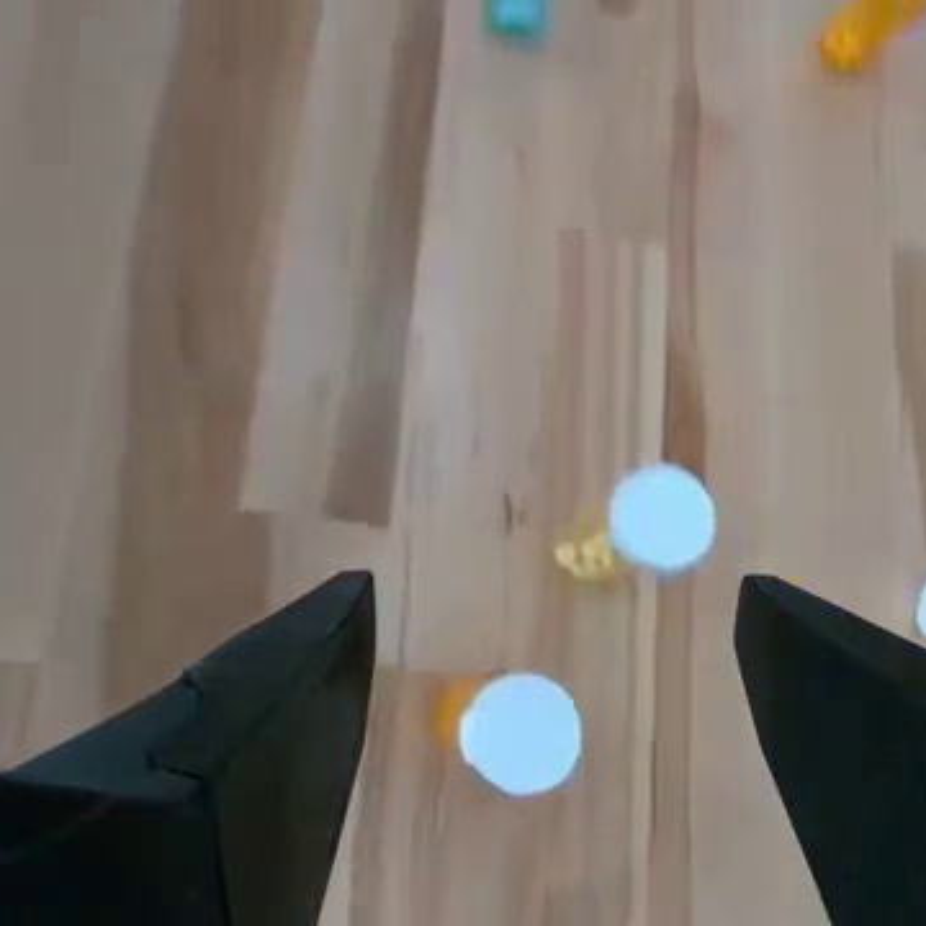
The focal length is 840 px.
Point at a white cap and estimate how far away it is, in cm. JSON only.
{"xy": [523, 721], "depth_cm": 18.6}
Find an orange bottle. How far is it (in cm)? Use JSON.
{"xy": [842, 42], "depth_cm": 32.3}
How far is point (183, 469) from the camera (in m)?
0.236
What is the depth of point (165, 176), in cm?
25.3
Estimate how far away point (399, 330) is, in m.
0.261
